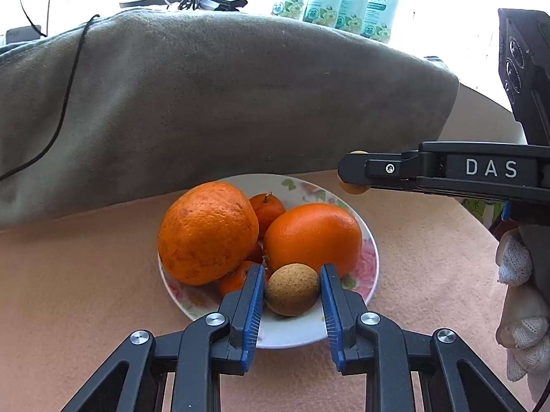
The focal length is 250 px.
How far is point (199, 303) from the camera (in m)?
0.153
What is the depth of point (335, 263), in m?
0.168
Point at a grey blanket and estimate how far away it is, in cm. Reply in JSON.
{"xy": [214, 97], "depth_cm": 19.5}
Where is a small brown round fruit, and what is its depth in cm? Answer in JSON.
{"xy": [291, 290], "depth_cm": 11.0}
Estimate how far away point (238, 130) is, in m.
0.230
